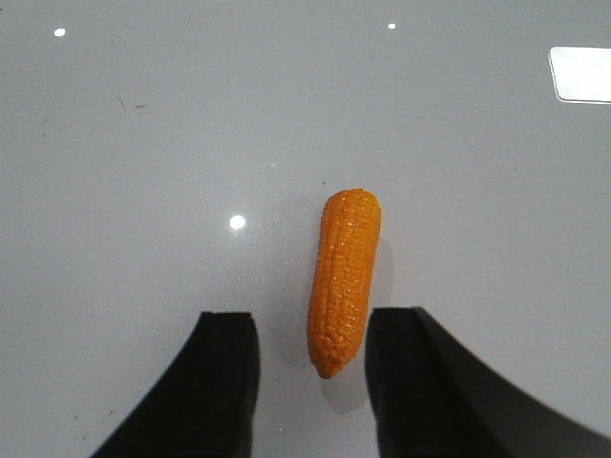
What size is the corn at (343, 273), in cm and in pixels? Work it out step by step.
True span ≈ 13.3 cm
Edges: (329, 377), (355, 189)
Span in pixels = √((355 - 329)² + (377 - 189)²) = 190 px
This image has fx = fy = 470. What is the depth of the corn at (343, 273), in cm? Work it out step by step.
Distance from the camera = focal length × true span / span in pixels = 470 × 13.3 / 190 = 32.9 cm
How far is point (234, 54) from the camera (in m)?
0.49
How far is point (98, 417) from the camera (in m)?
0.31
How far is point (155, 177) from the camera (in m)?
0.41
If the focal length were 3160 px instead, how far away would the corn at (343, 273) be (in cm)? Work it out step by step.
Distance from the camera = focal length × true span / span in pixels = 3160 × 13.3 / 190 = 221.2 cm
